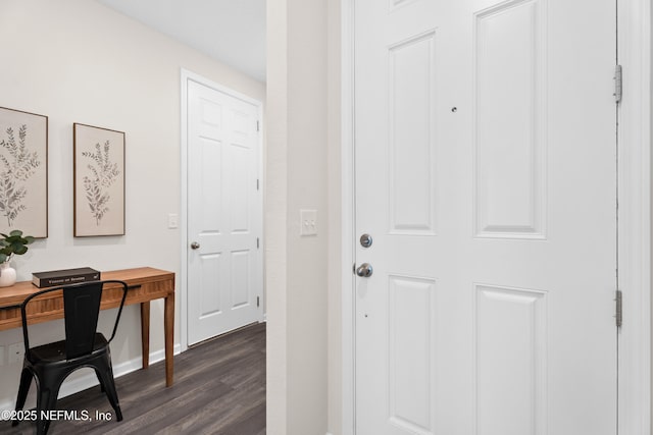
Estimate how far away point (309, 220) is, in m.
1.467
